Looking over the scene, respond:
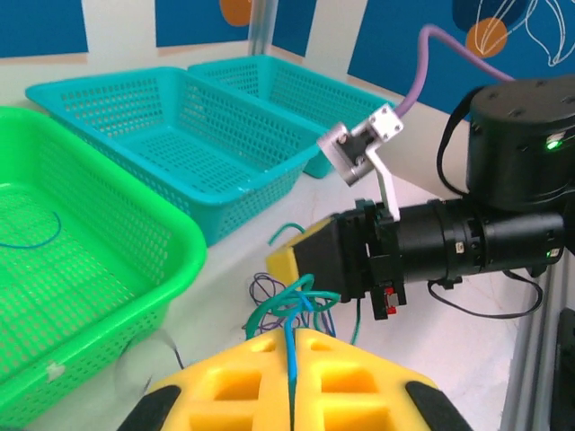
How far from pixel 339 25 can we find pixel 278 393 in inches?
30.97

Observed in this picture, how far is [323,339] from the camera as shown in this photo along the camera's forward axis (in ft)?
0.27

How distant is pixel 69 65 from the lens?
0.53 m

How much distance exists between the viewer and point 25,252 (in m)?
0.37

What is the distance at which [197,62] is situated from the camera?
723 mm

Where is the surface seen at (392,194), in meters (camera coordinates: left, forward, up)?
(-0.070, 0.238, 0.014)

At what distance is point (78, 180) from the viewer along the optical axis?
0.39 m

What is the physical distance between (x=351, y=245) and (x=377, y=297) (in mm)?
40

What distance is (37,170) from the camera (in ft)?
1.42

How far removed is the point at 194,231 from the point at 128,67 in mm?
445

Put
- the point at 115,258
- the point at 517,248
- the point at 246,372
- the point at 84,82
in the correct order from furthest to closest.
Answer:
1. the point at 84,82
2. the point at 115,258
3. the point at 517,248
4. the point at 246,372

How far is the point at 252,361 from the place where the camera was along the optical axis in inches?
2.88

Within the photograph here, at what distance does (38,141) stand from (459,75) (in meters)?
0.66

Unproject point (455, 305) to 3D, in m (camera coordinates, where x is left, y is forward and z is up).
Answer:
(-0.209, 0.437, -0.113)

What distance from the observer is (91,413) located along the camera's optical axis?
272 mm

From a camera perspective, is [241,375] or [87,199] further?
[87,199]

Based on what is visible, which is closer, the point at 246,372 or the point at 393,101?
the point at 246,372

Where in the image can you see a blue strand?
[290, 346]
